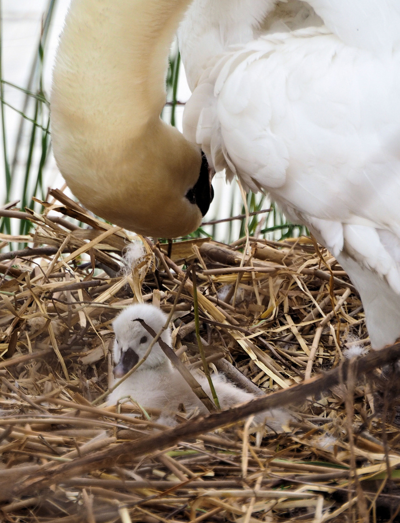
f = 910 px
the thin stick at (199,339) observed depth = 69.6 cm
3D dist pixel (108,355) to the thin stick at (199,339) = 17.2 cm
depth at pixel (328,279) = 90.0 cm
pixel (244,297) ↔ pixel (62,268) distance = 18.6 cm
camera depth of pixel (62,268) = 91.4 cm
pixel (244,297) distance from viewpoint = 91.9 cm
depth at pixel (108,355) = 84.3 cm
